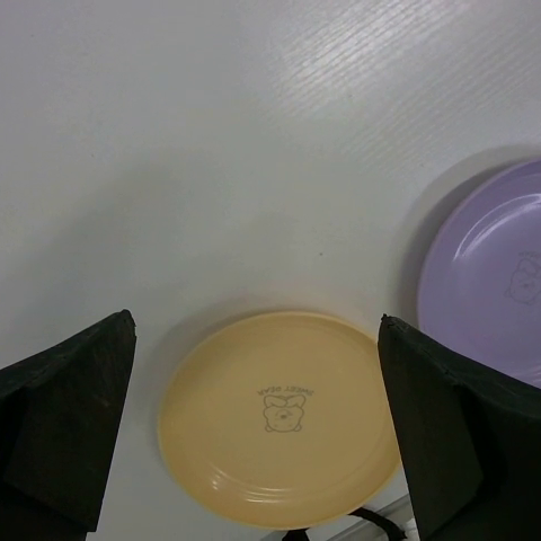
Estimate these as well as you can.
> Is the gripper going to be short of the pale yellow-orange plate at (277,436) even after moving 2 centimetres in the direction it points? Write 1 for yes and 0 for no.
1
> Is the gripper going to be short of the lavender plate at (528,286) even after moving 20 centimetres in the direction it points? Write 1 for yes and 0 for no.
0
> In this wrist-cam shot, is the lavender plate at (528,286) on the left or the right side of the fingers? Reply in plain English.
To center on the lavender plate at (528,286), the arm must translate right.
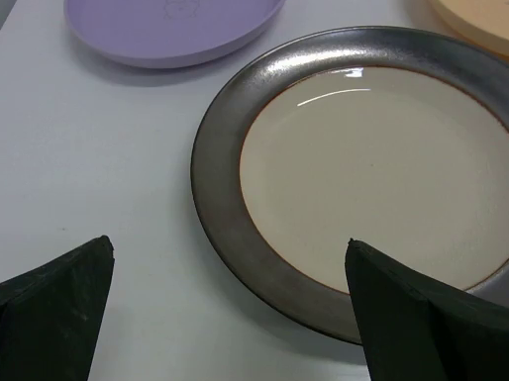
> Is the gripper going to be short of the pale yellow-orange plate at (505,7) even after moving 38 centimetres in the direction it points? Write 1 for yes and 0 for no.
0
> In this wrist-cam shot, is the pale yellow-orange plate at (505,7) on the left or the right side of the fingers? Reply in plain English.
To center on the pale yellow-orange plate at (505,7), the arm must translate right.
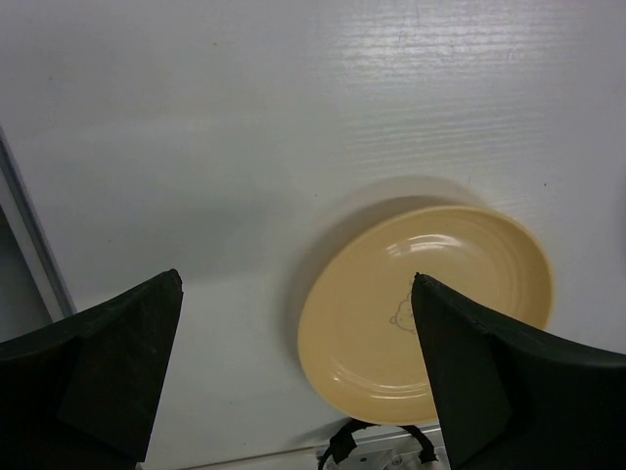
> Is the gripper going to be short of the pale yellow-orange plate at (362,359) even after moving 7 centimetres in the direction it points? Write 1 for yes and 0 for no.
0
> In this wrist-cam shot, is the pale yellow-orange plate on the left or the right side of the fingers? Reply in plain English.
To center on the pale yellow-orange plate, the arm must translate right.
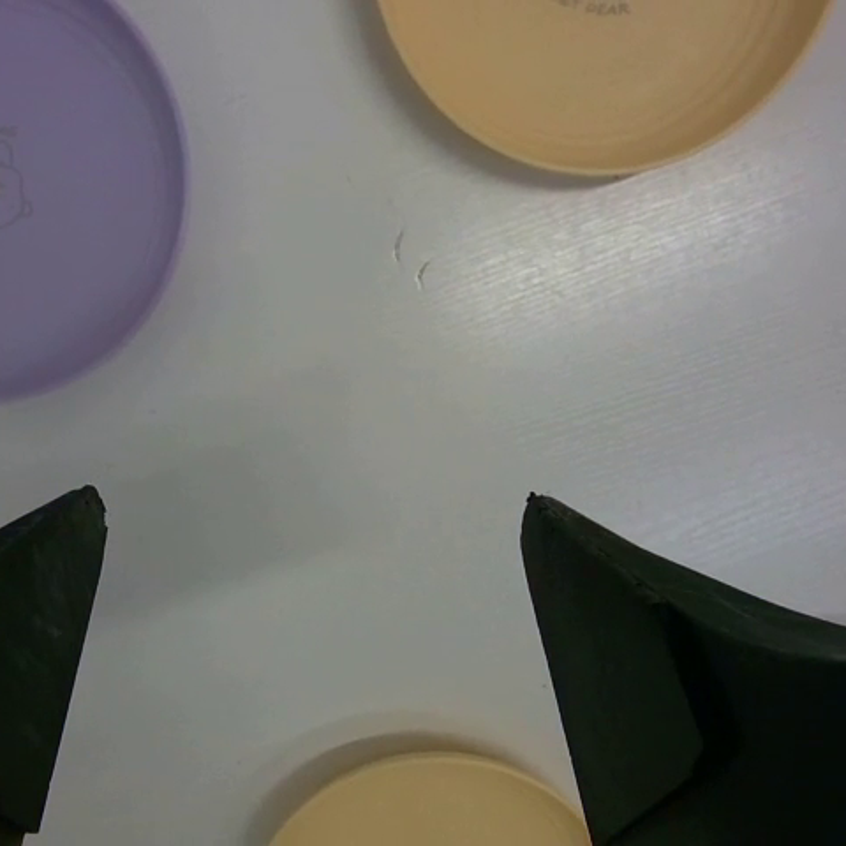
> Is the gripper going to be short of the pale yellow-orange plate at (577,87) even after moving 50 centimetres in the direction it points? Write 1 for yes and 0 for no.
0
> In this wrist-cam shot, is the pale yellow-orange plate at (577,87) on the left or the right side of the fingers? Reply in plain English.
To center on the pale yellow-orange plate at (577,87), the arm must translate right.
